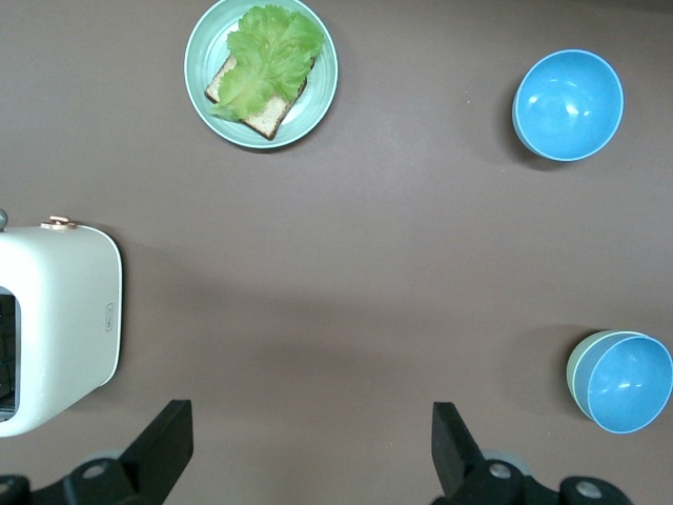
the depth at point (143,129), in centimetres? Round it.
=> roughly 56 cm
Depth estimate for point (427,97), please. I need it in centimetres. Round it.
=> roughly 55 cm
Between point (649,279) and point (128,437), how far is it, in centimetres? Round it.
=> roughly 80 cm
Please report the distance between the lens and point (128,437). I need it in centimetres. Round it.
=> roughly 61 cm
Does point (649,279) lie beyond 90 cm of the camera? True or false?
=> false
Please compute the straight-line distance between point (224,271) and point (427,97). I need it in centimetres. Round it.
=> roughly 37 cm
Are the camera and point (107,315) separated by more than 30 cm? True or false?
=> true
